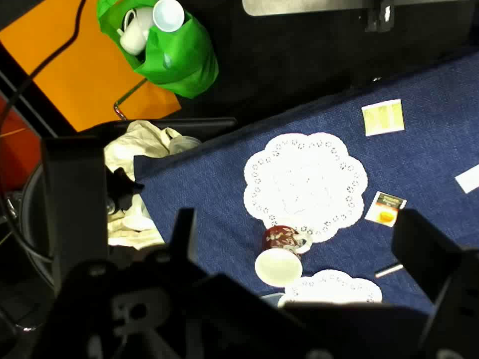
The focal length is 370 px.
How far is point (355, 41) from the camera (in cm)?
131.6
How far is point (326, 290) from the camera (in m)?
0.816
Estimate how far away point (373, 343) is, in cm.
8.3
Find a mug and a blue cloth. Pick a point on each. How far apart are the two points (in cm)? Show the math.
Mug: at (287, 243), depth: about 74.3 cm
Blue cloth: at (467, 98), depth: about 62.1 cm
Offset across the image: about 38.9 cm
Depth offset = 74.3 - 62.1 = 12.2 cm
Distance = sqrt(offset across the image^2 + depth offset^2) = sqrt(38.9^2 + 12.2^2) = 40.8 cm
